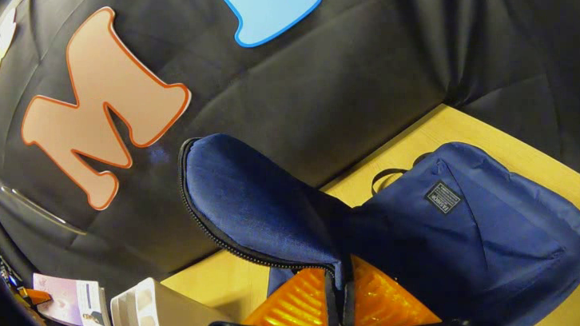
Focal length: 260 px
**Question:** Please report the distance between the lens and the spot at (505, 36). Roughly is fine.
**Answer:** 32 cm

**Question:** From where this photo was taken, how far away is the spot at (363, 284)? Roughly is fine.
**Answer:** 11 cm

**Question:** What's the z-distance of the spot at (212, 70) from the camera? Roughly is fine.
**Answer:** 37 cm

**Question:** the camera and the spot at (165, 70) less than 20 cm apart?
**Answer:** no

